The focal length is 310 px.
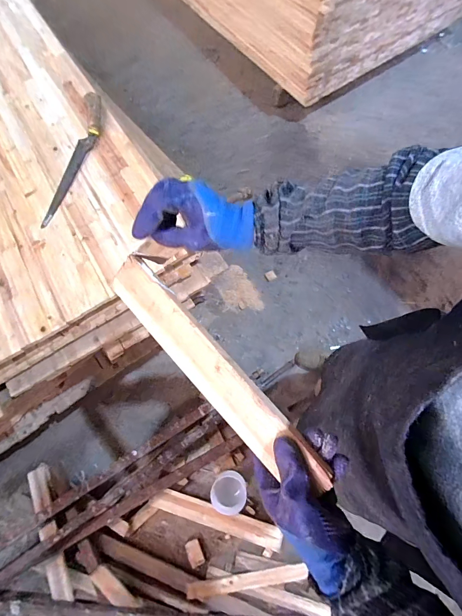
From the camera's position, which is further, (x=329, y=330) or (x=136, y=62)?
(x=136, y=62)

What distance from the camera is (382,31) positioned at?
1.400 m

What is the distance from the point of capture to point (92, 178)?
898 millimetres

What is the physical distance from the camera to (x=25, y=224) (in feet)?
2.783

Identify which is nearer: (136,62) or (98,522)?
(98,522)

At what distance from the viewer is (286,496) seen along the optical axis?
318mm

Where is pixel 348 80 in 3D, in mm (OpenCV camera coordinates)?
(597, -1150, 1567)

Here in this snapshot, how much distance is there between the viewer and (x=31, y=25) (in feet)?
4.061

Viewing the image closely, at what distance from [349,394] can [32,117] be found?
4.108 ft

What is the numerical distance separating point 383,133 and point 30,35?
162.3cm

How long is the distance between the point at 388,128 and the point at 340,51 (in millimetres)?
444

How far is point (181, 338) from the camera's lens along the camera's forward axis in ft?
1.298

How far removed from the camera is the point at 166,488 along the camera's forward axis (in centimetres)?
107.6

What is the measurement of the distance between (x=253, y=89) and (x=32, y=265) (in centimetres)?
159.8

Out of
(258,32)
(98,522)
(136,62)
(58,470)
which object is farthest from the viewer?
(136,62)

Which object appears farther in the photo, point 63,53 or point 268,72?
point 268,72

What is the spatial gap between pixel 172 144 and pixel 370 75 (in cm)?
109.1

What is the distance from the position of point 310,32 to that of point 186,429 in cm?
165.7

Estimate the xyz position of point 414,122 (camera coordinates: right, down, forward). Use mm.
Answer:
(940, -948, 1582)

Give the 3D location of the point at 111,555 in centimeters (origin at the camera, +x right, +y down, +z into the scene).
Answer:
(-39.1, 81.2, 101.3)

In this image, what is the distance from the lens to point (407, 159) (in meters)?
0.332

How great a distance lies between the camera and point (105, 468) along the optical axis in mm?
1102

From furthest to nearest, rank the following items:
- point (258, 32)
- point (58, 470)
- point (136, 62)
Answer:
1. point (136, 62)
2. point (258, 32)
3. point (58, 470)
